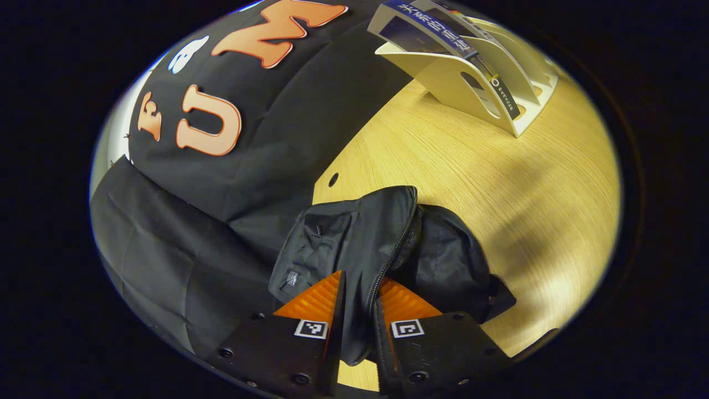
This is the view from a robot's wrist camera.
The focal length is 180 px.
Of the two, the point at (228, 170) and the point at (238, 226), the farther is the point at (238, 226).
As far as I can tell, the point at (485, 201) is 17 cm from the camera.
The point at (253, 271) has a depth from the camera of 69 cm.
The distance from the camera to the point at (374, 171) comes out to 41 cm.
